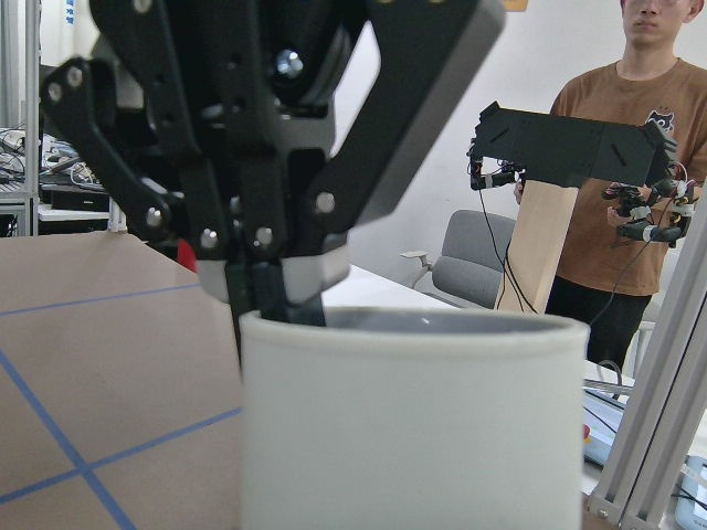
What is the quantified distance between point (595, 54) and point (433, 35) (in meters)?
2.57

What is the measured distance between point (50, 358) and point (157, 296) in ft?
0.87

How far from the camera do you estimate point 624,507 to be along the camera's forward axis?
0.52m

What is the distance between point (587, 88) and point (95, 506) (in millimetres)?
1723

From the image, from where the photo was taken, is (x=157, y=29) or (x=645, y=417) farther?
(x=645, y=417)

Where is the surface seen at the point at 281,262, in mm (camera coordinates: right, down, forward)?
(-20, 0, 140)

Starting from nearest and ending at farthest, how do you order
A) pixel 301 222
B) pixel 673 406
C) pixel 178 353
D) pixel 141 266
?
pixel 301 222
pixel 673 406
pixel 178 353
pixel 141 266

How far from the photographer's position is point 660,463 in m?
0.50

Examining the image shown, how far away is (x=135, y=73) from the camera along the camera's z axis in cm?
13.4

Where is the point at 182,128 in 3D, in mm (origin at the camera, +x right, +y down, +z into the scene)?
(-44, -34, 131)

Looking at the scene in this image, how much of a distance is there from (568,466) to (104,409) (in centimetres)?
58.8

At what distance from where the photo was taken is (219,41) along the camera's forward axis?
121 millimetres

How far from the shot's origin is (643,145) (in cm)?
103.3

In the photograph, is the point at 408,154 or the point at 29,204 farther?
the point at 29,204

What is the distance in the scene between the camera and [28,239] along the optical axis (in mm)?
1119

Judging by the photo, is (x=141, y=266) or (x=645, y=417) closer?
(x=645, y=417)

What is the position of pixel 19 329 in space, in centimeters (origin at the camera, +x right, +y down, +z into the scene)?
(-48.5, 9.6, 73.6)

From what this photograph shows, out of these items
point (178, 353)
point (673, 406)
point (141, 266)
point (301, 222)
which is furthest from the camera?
point (141, 266)

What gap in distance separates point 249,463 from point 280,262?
0.05 metres

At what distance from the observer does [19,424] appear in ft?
1.78

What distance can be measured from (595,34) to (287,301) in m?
2.59

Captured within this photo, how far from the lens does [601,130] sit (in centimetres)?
107.9

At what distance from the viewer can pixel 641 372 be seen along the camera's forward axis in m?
0.50
